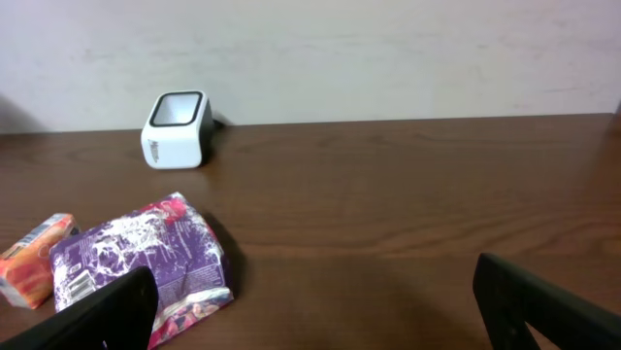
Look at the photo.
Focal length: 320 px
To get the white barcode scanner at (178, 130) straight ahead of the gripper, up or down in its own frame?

down

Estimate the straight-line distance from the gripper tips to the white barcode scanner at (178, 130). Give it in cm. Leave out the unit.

40.7

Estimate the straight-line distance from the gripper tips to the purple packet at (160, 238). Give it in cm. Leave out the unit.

20.1

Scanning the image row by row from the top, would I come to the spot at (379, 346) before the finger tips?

no

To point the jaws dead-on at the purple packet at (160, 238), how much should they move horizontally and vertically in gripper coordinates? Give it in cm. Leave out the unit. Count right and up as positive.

-12.1, -8.3

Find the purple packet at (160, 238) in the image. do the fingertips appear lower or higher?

lower

